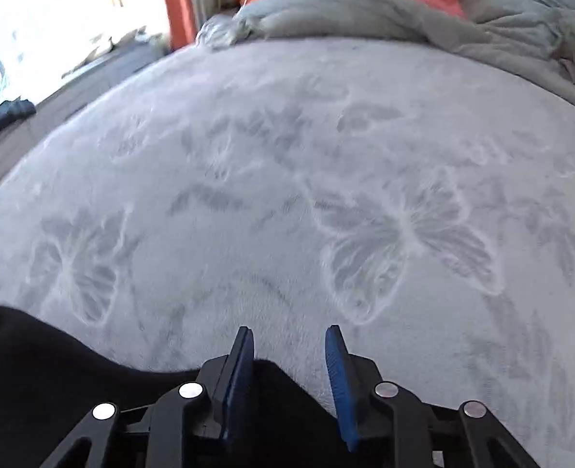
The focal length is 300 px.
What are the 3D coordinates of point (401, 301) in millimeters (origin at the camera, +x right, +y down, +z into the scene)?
(65, 38, 159)

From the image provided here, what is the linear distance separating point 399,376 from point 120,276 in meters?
0.183

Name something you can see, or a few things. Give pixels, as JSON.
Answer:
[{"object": "crumpled grey duvet", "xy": [507, 24]}, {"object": "pants", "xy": [50, 377]}]

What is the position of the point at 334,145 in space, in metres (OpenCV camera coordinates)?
(0.043, -0.081, 0.264)

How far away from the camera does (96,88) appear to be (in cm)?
110.9

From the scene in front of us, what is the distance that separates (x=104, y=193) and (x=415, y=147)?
0.988 ft

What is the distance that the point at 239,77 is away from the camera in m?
0.409

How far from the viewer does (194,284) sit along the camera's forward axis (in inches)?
6.82

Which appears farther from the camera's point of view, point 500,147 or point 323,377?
point 500,147

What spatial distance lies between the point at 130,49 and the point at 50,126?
581 millimetres

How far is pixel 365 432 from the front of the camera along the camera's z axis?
0.190 feet

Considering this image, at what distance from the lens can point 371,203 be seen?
0.696 feet

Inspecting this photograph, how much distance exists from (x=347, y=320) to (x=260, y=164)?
15.2 cm

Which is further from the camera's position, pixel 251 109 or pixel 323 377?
pixel 251 109

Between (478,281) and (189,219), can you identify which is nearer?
(478,281)

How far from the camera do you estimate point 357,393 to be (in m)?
0.070

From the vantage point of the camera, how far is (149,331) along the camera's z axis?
153mm

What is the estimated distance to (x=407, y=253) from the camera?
0.181 metres
